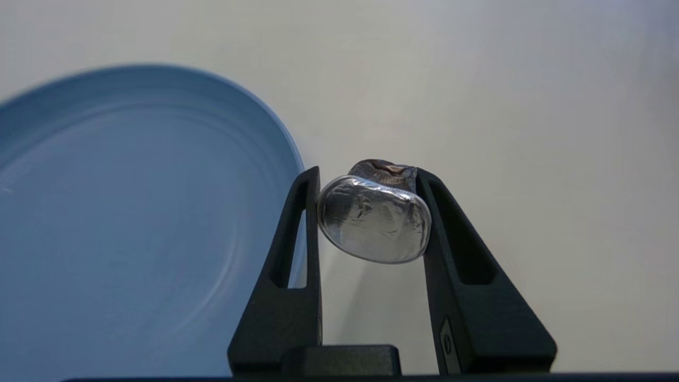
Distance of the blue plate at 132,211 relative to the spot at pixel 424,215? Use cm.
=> 16 centimetres
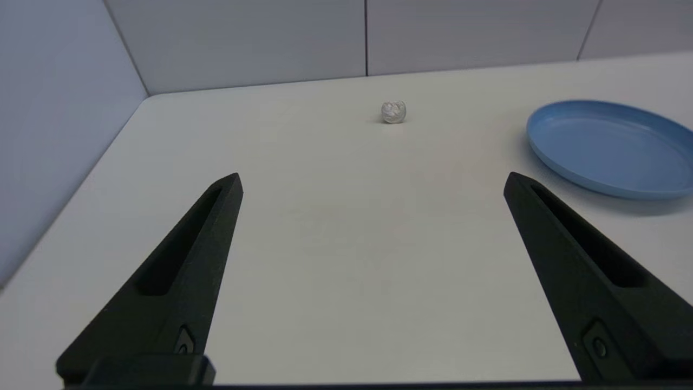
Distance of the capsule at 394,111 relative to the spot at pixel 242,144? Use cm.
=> 23 centimetres
